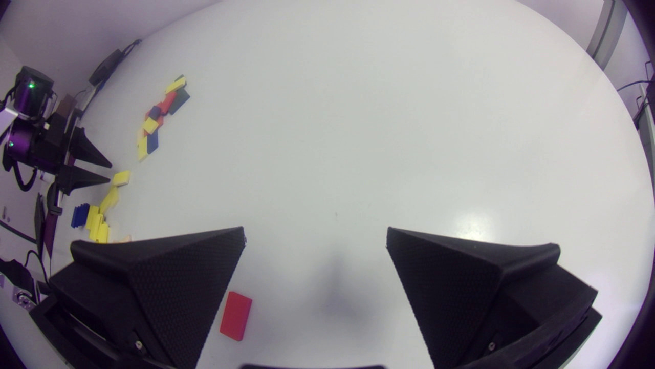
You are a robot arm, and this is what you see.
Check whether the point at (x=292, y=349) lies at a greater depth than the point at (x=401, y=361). Yes.
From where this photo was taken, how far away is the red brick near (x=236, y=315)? Depth: 16.1 cm.
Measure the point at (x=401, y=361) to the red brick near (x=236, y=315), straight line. It's about 13.7 cm.
